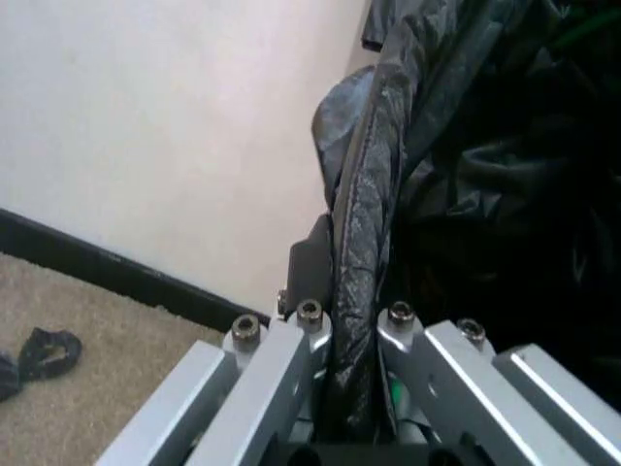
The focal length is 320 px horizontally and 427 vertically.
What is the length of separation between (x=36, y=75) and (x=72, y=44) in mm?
61

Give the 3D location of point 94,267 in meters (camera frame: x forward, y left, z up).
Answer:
(0.490, 0.337, -0.038)

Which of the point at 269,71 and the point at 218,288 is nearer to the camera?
the point at 269,71

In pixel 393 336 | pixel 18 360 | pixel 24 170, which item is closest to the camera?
pixel 393 336

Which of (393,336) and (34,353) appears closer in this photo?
(393,336)

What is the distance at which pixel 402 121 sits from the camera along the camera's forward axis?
0.354ft

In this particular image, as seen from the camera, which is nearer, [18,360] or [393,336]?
[393,336]

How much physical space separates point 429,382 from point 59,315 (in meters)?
0.53

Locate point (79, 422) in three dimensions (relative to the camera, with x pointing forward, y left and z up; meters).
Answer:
(0.367, 0.271, -0.166)

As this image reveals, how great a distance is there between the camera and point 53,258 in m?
0.48

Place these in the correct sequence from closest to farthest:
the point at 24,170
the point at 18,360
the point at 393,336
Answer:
the point at 393,336 < the point at 18,360 < the point at 24,170

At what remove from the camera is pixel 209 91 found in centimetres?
41.2

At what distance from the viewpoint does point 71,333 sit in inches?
16.93

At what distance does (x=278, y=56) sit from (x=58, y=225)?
0.39m

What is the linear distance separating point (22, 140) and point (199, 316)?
0.31 m

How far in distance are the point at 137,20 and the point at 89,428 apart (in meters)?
0.37

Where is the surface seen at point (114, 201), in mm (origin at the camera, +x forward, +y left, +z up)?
(462, 288, 37)

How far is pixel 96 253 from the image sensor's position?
48.5 cm

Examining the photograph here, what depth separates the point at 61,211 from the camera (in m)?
0.47

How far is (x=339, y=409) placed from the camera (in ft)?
0.29

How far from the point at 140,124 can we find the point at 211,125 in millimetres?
96

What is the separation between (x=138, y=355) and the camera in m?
0.45

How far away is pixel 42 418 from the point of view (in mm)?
355
